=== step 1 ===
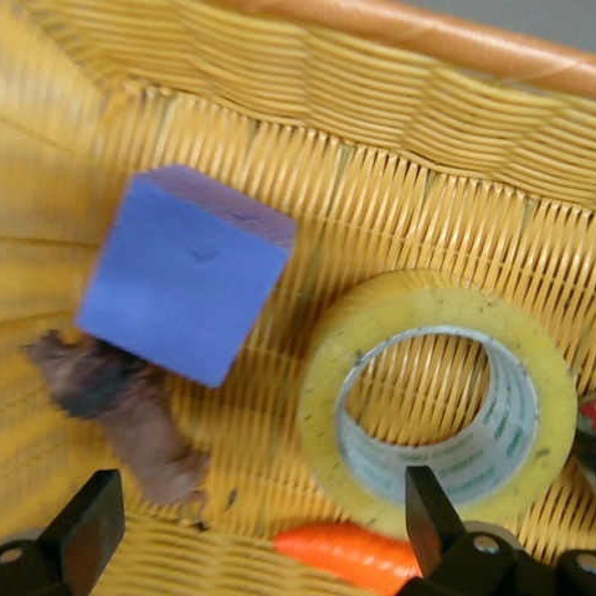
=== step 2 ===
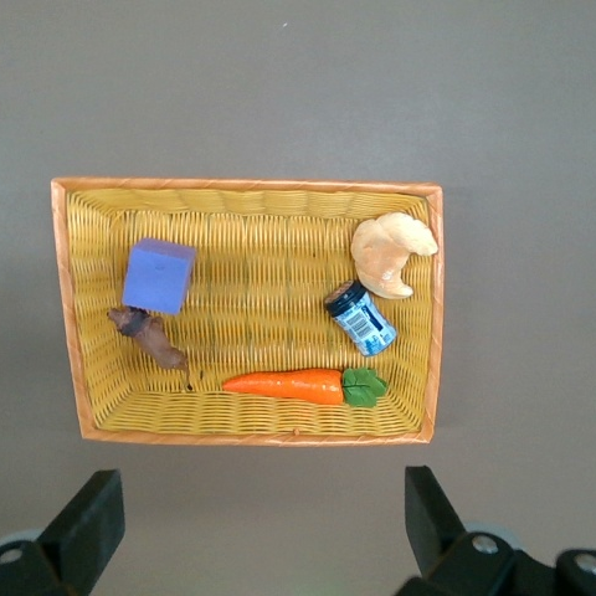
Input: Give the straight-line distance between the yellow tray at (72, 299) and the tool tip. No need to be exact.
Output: Looks like 404 mm.
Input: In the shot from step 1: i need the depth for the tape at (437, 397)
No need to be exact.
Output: I'd estimate 239 mm.
